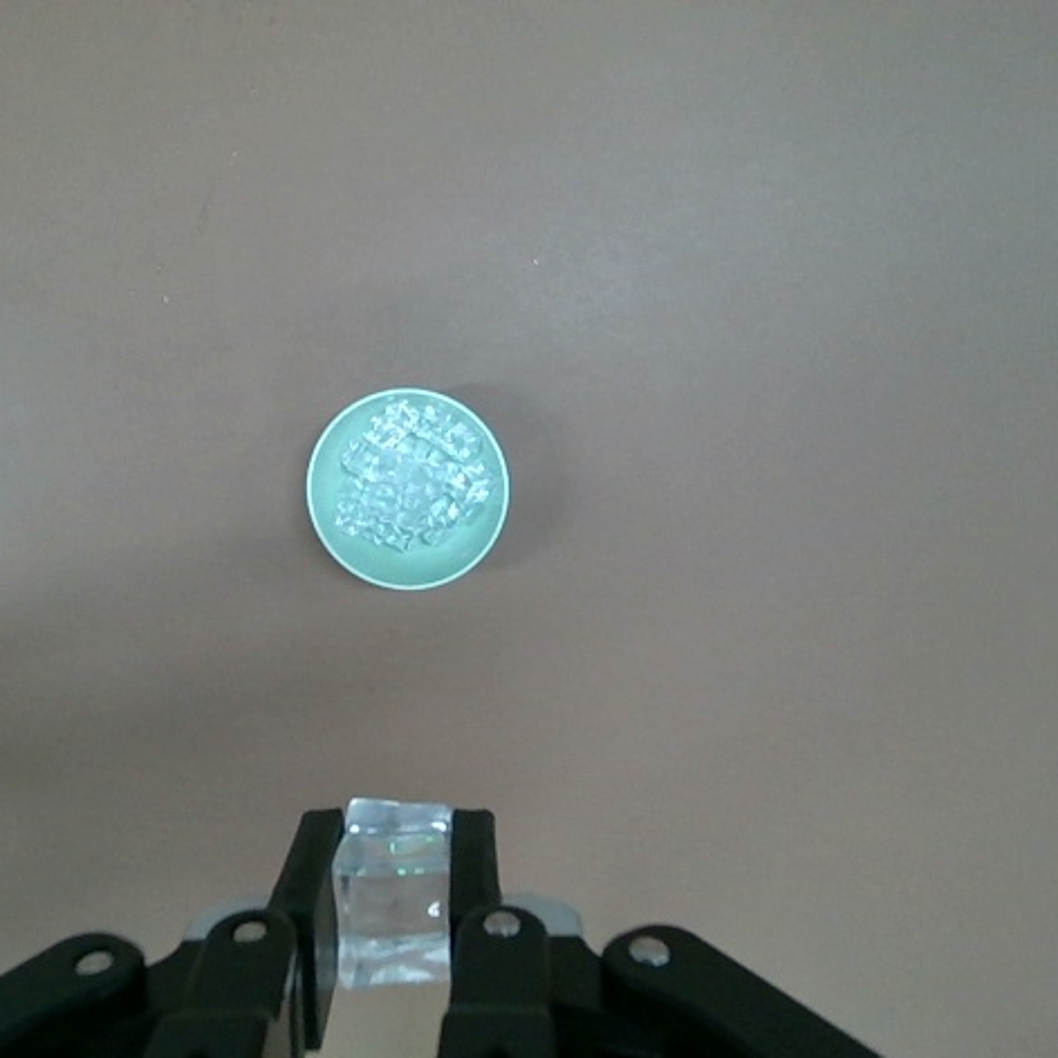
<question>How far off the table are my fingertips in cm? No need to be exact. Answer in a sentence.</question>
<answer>To bring its tips level with the table, the hand must descend 47cm.</answer>
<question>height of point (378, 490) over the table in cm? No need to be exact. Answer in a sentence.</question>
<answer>Measured up from the table, point (378, 490) is at 3cm.</answer>
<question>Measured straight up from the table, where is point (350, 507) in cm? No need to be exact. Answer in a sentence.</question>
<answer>Relative to the table, the height of point (350, 507) is 3cm.</answer>
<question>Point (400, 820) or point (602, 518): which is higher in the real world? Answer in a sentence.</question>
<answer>Of point (400, 820) and point (602, 518), point (400, 820) is higher.</answer>
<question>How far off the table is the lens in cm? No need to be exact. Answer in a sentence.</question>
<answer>The camera is 62cm above the table.</answer>
